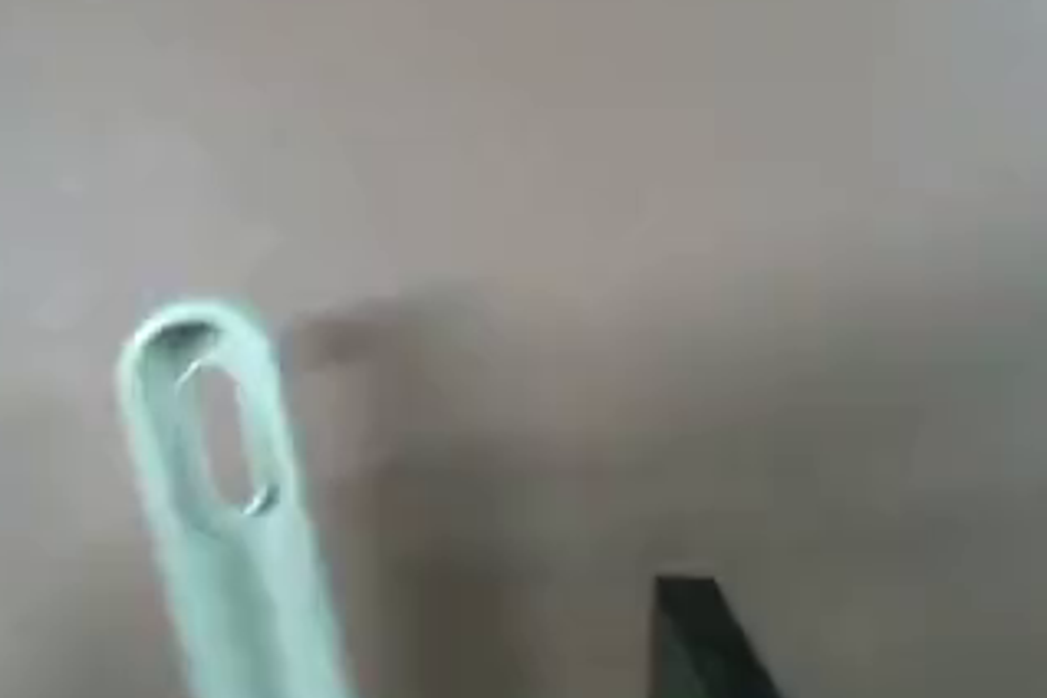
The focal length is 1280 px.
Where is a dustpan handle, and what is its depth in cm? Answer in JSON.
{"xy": [248, 587], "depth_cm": 29.0}
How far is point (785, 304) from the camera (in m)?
0.333
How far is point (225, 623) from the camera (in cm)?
28.4
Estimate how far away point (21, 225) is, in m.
0.342
